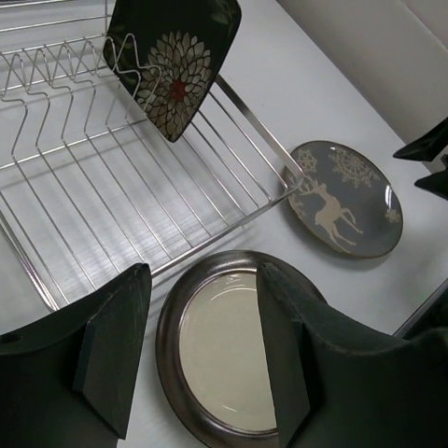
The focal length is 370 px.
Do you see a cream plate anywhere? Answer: yes
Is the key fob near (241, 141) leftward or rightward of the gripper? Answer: The camera can't see the key fob from here.
